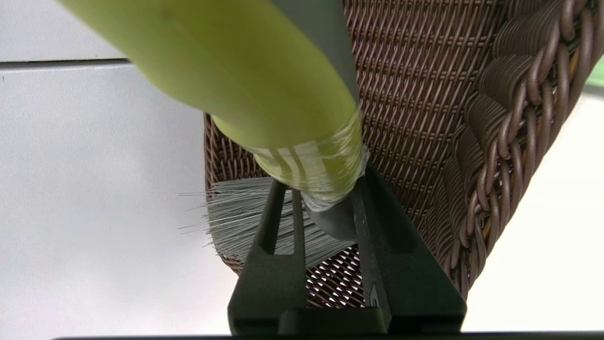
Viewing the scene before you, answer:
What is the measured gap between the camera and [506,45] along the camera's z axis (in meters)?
0.161

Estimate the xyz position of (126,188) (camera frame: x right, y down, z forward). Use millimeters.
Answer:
(-125, 12, 215)

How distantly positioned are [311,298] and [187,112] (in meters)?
0.174

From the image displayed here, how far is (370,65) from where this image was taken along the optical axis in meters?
0.231

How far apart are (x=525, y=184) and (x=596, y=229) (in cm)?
12.0

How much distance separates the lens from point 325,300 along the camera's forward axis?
24.4 centimetres

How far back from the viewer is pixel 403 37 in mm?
211

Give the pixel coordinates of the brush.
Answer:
[302,160]

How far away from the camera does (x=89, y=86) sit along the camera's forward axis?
17.3 cm

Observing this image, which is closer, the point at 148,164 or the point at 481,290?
the point at 148,164

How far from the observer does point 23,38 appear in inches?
5.75

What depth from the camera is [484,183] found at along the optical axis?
123 mm

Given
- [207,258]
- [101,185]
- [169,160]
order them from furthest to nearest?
[207,258], [169,160], [101,185]

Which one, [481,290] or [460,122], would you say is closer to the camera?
[460,122]

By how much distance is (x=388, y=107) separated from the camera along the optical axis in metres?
0.231

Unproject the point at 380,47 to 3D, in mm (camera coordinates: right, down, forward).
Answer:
(58, -92, 223)

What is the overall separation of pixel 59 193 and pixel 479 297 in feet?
1.025

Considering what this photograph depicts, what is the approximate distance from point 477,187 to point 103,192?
0.223 m
